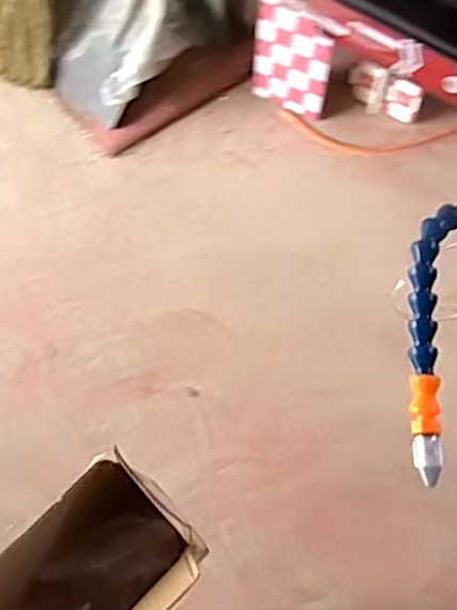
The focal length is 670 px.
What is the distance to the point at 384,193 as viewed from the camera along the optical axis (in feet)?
5.555

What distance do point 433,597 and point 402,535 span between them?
5.25 inches

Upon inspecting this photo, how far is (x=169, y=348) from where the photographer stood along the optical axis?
1.617 m

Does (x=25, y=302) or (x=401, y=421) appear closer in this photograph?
(x=401, y=421)

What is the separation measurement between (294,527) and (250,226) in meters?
0.726

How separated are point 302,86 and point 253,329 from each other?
640 mm

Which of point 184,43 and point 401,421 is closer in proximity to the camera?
point 401,421

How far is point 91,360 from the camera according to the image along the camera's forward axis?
1.626m

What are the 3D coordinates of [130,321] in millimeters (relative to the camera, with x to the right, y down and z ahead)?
(-232, 38, 1645)

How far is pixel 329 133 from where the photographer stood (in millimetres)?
1749

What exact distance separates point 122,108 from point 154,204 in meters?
0.269

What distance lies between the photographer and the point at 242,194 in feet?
5.628

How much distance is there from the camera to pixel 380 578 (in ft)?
4.666

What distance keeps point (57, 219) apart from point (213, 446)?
28.05 inches

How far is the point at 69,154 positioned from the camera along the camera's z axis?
1.821 meters

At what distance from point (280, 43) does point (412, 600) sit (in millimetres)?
1297

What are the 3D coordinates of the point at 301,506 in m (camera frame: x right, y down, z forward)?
(0.165, 0.443, 1.488)

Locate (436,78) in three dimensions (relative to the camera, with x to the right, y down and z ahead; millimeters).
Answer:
(265, -288, 819)

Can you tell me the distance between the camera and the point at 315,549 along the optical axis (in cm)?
146.1

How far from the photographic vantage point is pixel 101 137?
5.937 ft
